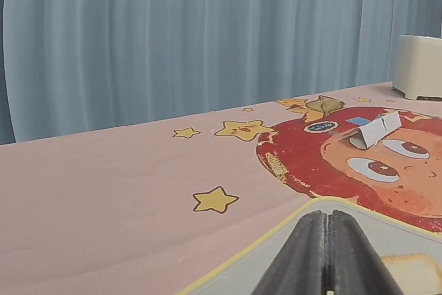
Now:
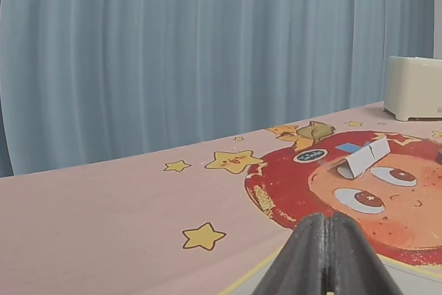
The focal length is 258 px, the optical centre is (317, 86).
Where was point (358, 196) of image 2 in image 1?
[372, 166]
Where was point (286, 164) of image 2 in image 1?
[297, 133]
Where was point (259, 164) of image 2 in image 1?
[269, 133]
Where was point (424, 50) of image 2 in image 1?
[433, 34]
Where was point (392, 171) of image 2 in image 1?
[404, 144]
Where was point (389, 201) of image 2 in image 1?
[403, 171]
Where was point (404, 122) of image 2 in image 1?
[413, 101]
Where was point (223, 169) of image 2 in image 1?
[233, 136]
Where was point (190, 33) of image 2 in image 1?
[198, 7]
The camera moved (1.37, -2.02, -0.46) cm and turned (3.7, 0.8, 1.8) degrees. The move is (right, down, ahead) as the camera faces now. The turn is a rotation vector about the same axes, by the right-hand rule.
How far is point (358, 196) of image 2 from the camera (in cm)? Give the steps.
In image 1: (372, 166)
Lens distortion: too large to triangulate
Estimated depth ~ 27.5 cm
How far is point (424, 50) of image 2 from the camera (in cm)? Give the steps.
In image 1: (433, 34)
Lens distortion: too large to triangulate
Estimated depth ~ 250.9 cm
